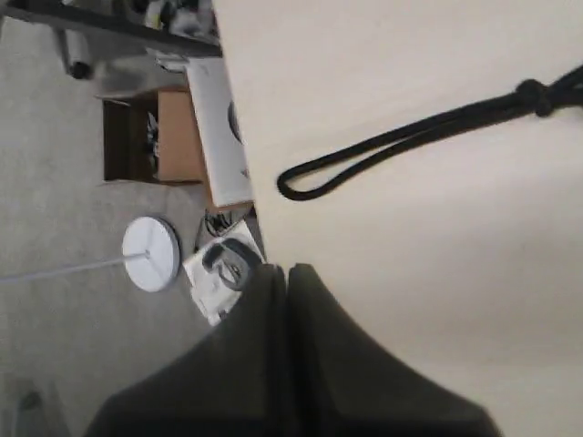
What is the Euclidean distance between the spot at 363,216 and the spot at 256,47 in millimetres? Leave out the unit.
159
I'd like the distance from the camera to the spot at 363,216. In millimetres, please. Leave out the unit.
304
What's the camera-distance offset of the spot at 155,339 beyond the spot at 516,407 in millimetres? Leave out the unit.
696
